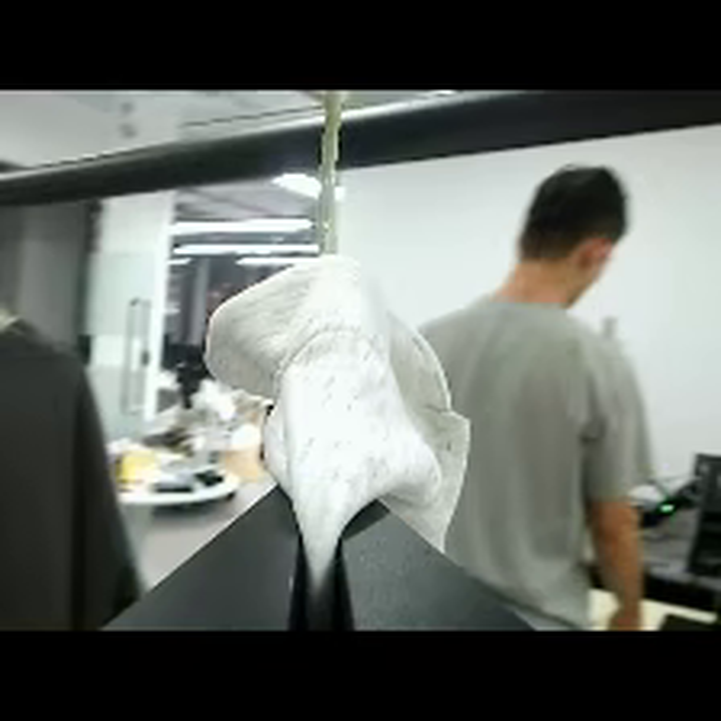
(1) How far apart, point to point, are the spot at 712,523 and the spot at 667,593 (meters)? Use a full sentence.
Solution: From the spot at 712,523 to the spot at 667,593 it is 0.182 meters.
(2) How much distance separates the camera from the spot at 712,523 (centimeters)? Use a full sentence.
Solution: The distance between the lens and the spot at 712,523 is 157.7 centimeters.
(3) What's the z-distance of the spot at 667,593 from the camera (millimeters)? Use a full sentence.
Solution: In this image, the depth of the spot at 667,593 is roughly 1552 millimeters.
